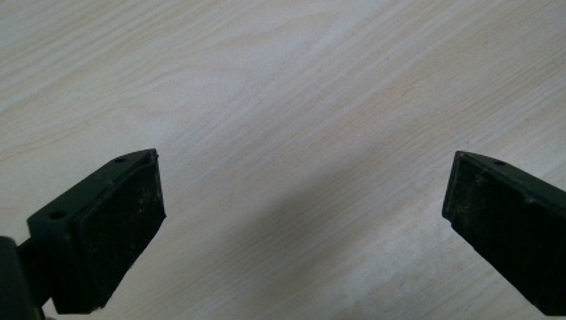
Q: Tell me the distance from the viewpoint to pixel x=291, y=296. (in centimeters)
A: 14.1 cm
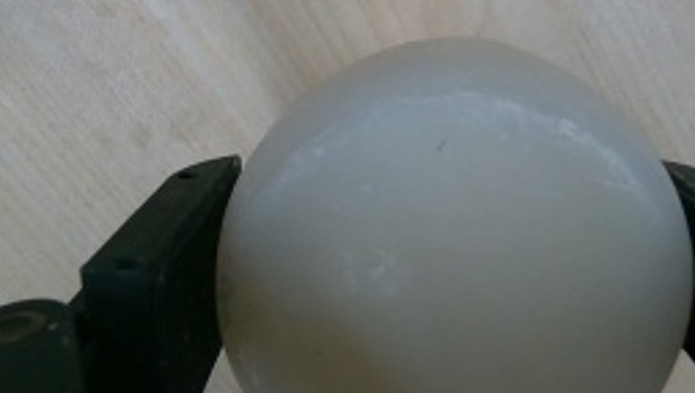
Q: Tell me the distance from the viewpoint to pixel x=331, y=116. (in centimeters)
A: 7.3 cm
